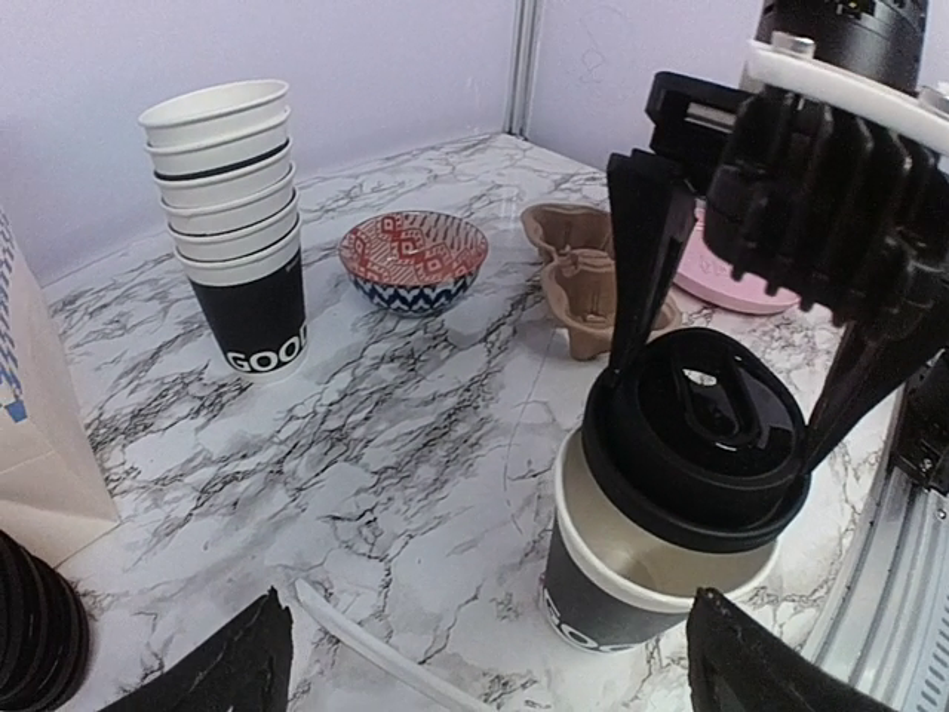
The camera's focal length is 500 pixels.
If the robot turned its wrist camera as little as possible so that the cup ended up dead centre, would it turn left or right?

Left.

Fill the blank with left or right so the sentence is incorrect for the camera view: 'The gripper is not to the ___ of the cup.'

Right.

